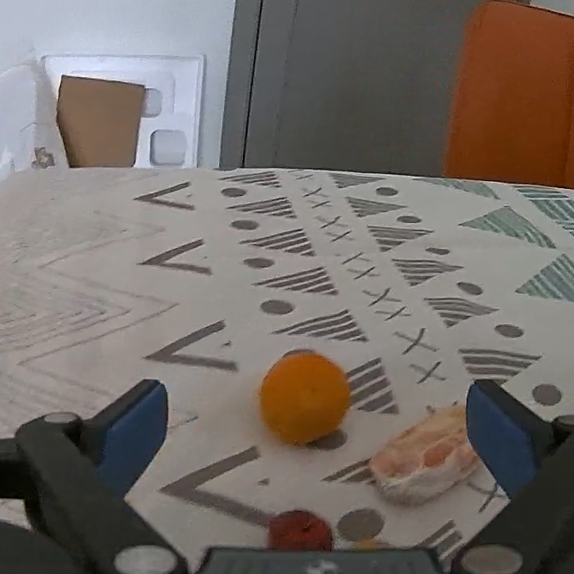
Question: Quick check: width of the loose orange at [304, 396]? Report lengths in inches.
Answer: Roughly 1.5 inches

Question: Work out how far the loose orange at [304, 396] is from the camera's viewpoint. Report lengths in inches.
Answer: Roughly 9.4 inches

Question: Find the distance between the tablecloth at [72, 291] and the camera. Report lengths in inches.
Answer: Roughly 12.3 inches

